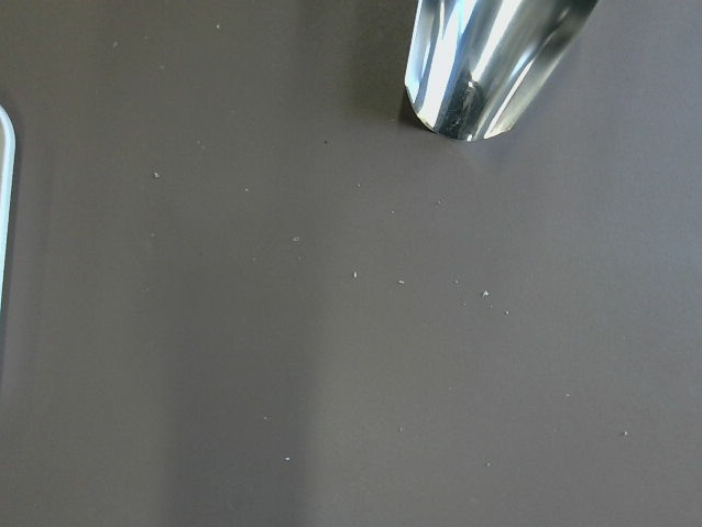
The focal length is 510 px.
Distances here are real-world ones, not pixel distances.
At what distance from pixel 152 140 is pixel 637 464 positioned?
36.5cm

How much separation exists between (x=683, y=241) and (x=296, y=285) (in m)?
0.241

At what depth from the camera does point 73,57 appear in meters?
0.317

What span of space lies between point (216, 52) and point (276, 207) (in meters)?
0.104

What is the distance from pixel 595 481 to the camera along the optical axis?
316 mm

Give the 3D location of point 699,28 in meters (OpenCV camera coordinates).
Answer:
(0.215, -0.145, 0.310)

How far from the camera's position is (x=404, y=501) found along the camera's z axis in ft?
1.044

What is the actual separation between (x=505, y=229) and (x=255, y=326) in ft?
0.547

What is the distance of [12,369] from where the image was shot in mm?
321

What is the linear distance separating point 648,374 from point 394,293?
166 millimetres

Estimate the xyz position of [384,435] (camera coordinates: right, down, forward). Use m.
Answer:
(0.021, 0.107, 0.318)

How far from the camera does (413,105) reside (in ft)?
1.011

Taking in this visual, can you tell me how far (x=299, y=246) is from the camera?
0.317m

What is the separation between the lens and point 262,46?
1.033ft

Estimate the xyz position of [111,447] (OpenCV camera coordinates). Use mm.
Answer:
(-151, 116, 321)

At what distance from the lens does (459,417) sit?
31.7 cm

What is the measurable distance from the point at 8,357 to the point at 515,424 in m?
0.322

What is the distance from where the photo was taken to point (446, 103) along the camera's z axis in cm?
30.0
